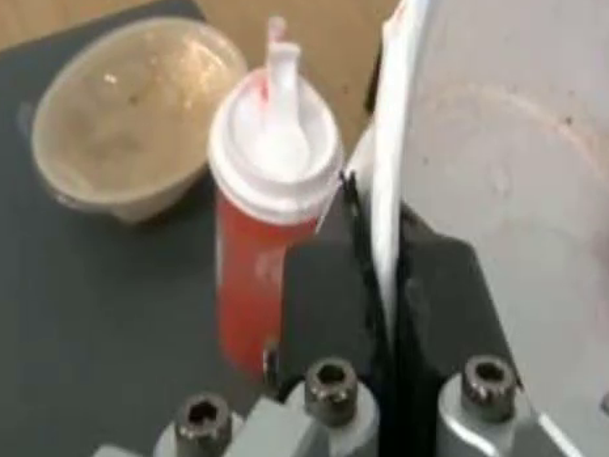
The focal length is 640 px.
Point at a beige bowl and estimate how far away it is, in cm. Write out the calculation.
Pixel: (121, 130)
Opposite edges: (89, 211), (172, 18)
Apparent span = √((172 - 89)² + (211 - 18)²) = 210 px
Physical span ≈ 19.2 cm
Distance from the camera = focal length · physical span / apparent span = 640 · 19.2 / 210 = 58.5 cm
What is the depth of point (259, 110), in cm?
41.1
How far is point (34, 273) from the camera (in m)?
0.540
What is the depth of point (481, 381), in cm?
8.8
